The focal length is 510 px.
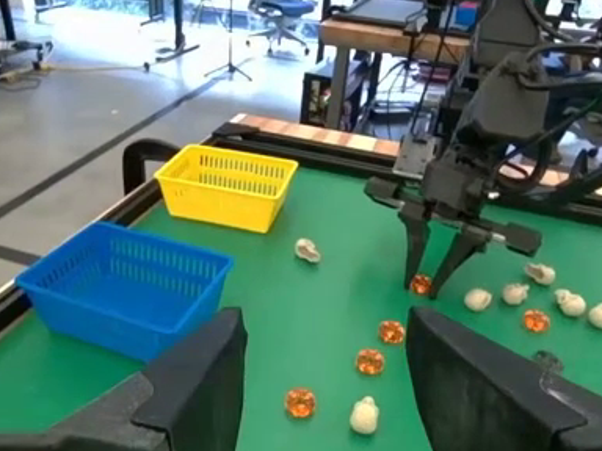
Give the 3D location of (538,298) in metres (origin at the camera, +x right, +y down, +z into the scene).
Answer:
(0.254, 0.079, 0.551)

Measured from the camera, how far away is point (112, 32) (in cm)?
444.3

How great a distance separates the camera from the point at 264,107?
331.3 cm

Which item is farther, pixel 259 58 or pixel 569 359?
pixel 259 58

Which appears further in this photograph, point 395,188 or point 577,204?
point 577,204

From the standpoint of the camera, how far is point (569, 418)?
0.199 ft

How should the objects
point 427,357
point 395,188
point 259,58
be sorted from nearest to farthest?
point 427,357, point 395,188, point 259,58

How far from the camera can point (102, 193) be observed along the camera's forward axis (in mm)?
2206

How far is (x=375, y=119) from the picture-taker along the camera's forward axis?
311.8cm

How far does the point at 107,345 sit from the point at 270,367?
137 millimetres

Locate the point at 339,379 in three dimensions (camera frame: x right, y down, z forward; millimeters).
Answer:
(31, 129, 420)

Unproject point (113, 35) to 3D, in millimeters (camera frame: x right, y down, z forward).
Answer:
(-1640, -1661, 4406)

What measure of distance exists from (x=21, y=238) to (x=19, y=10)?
3.408m

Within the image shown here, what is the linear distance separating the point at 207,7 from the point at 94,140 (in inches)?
87.68

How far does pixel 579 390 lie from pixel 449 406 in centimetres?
2.2

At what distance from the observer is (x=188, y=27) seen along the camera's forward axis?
14.877 feet

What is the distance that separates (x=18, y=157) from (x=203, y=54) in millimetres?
2265

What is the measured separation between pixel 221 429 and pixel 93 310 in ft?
1.118

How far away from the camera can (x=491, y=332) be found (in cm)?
49.2

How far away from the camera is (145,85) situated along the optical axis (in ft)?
12.005

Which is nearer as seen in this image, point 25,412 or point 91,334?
point 25,412

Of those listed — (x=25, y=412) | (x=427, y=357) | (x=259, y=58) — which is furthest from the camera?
(x=259, y=58)

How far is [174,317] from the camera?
1.527 feet
